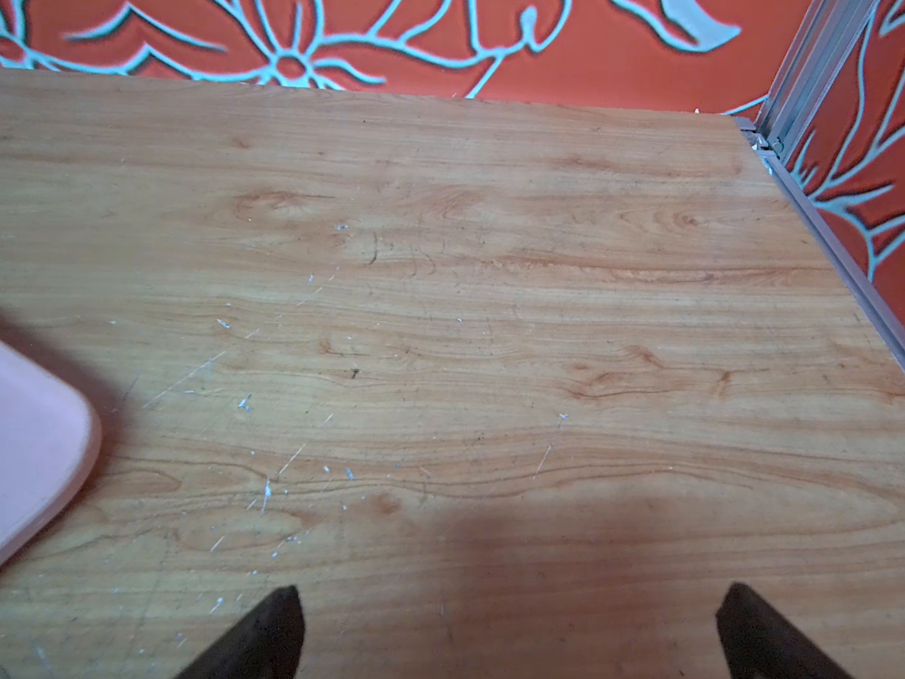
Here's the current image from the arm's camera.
Input: Tell the distance of the fingers tips to the pink tray at (2,432). Report lengths in cm. Answer in JSON.
Output: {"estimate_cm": 21.4}
